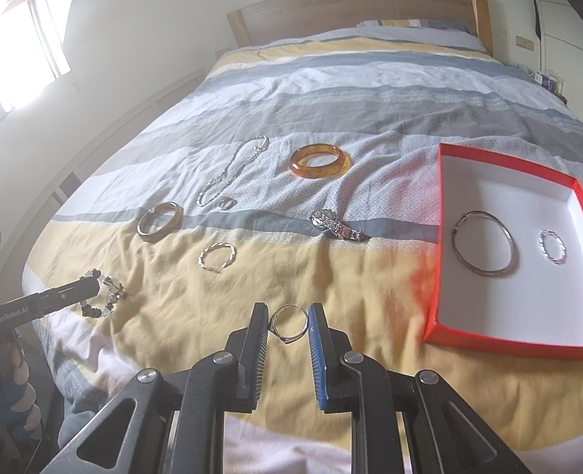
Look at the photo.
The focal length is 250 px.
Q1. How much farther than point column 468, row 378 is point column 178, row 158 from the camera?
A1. 13.0 inches

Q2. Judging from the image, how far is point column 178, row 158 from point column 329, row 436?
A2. 19.8 inches

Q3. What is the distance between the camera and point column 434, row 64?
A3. 23.7 inches

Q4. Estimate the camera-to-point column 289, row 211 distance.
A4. 10.5 inches

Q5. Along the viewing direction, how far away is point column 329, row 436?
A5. 4.7 inches

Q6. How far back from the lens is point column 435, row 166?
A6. 10.3 inches

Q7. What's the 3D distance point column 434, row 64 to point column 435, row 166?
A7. 27.6 inches

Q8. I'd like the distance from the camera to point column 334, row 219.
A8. 9.6 inches

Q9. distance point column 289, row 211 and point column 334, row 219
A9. 2.0 inches

